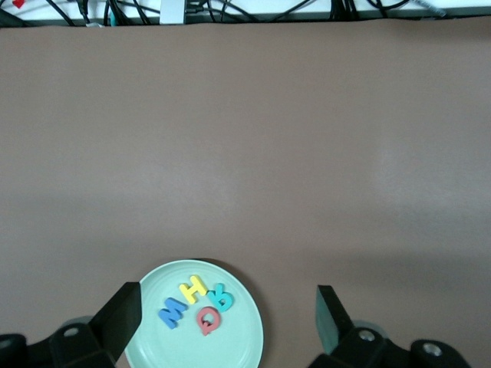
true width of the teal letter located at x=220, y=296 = 1.1 in
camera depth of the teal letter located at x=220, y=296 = 16.4 in
